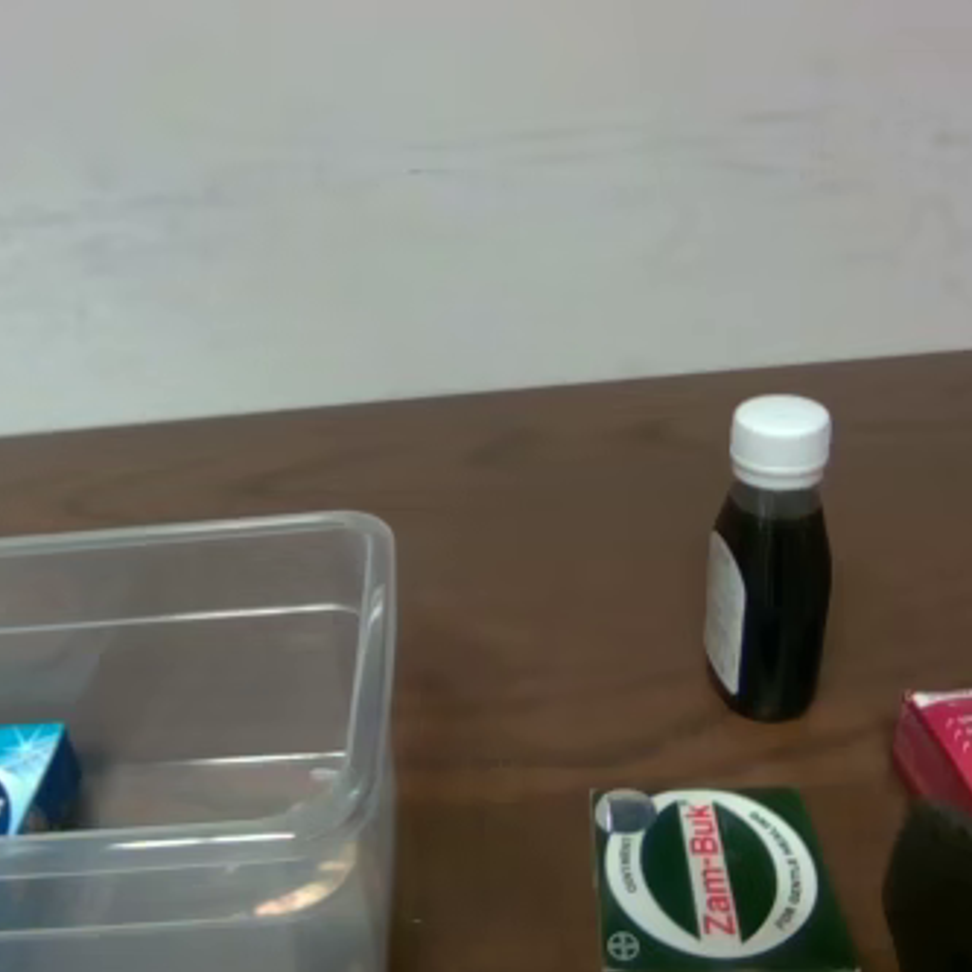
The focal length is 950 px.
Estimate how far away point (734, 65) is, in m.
0.51
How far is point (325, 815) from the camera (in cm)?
20.0
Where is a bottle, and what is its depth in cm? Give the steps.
Pixel: (766, 579)
Endpoints: (710, 557), (827, 557)
Apparent span = 827 - 710 = 117 px
Physical span ≈ 3.7 cm
Depth = focal length × physical span / apparent span = 950 × 3.7 / 117 = 30.0 cm
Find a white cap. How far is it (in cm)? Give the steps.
Pixel: (780, 421)
Endpoints: (731, 442), (827, 442)
Apparent span = 827 - 731 = 96 px
Physical span ≈ 2.8 cm
Depth = focal length × physical span / apparent span = 950 × 2.8 / 96 = 27.7 cm
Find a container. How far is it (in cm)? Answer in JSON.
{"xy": [164, 929], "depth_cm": 20.4}
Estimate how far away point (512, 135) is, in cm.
52.4
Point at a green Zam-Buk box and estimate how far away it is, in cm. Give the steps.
Pixel: (728, 950)
Endpoints: (599, 910), (839, 910)
Apparent span = 839 - 599 = 240 px
Physical span ≈ 6.1 cm
Depth = focal length × physical span / apparent span = 950 × 6.1 / 240 = 24.1 cm
